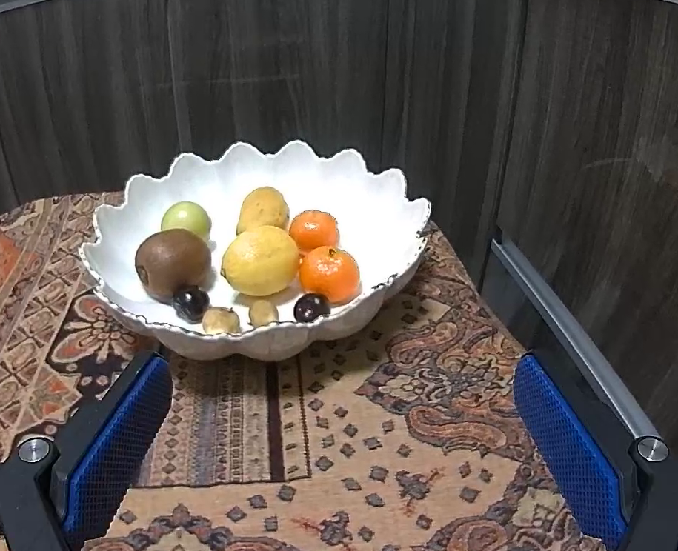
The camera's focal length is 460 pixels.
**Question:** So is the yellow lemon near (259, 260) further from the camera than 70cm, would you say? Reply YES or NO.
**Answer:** NO.

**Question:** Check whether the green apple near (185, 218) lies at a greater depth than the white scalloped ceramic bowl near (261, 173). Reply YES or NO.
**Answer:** NO.

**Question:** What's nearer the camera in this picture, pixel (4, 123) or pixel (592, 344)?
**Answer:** pixel (592, 344)

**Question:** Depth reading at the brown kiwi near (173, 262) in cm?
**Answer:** 33.7

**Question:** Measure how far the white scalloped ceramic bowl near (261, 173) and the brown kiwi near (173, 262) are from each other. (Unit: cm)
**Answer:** 17.0

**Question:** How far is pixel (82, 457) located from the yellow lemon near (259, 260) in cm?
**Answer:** 26.8

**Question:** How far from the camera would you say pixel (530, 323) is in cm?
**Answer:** 50.3

